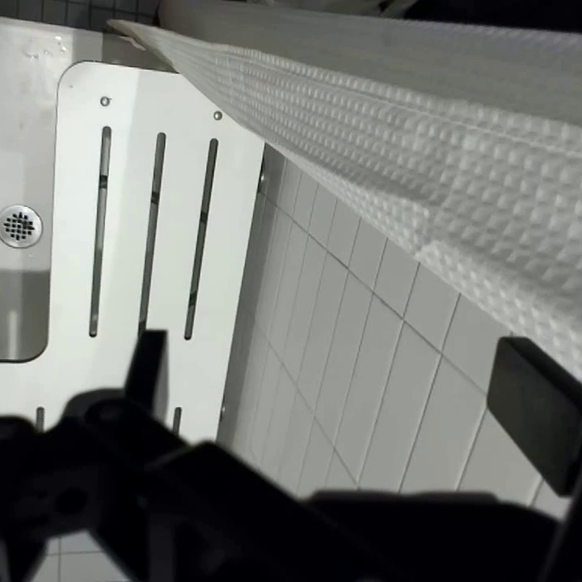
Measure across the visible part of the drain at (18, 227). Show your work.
Real size: about 10.6 cm
Opposite edges: (18, 204), (18, 247)
Size in the image = 247 - 204 = 43 px
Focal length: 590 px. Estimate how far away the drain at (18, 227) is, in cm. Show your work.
Distance = focal length * real size / size in the image = 590 * 10.6 / 43 = 145.4 cm
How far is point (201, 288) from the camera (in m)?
1.039
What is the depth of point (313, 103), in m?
0.399
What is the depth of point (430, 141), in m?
0.288
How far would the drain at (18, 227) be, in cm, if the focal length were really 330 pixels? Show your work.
Distance = focal length * real size / size in the image = 330 * 10.6 / 43 = 81.3 cm
